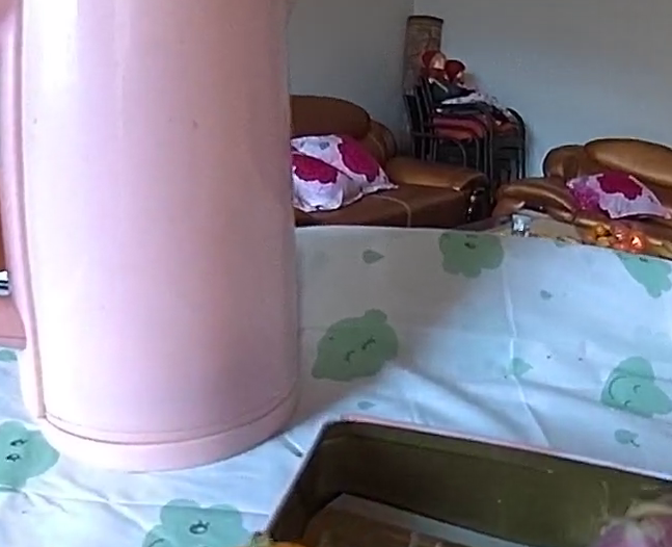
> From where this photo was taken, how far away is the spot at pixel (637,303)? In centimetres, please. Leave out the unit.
40.7
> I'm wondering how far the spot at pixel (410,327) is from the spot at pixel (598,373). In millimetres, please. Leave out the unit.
122
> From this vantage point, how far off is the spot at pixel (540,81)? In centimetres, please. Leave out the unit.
420.3
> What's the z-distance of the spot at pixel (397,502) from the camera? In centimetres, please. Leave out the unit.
22.6
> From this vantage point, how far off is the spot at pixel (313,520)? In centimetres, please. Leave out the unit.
21.7
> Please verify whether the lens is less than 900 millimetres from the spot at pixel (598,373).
yes
